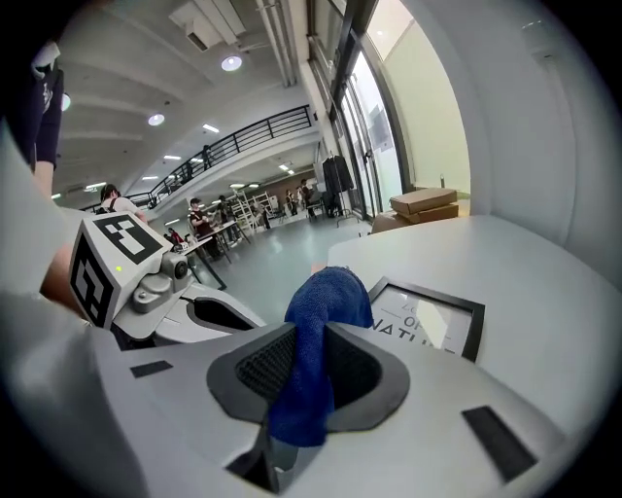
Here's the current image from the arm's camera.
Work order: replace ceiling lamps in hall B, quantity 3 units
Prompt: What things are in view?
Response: In view are a blue cloth, a black-framed sign, a white table, cardboard boxes, a device with black-and-white markers, people, windows and a railed balcony.

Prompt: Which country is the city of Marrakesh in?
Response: Marrakesh is in Morocco.

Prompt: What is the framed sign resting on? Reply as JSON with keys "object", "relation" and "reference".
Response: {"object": "framed sign", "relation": "on", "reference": "white table"}

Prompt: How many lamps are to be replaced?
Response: The work order calls for 3 units to be replaced.

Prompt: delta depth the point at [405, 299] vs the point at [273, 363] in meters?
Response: 0.11 metres

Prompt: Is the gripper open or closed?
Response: The gripper is closed on a blue cloth.

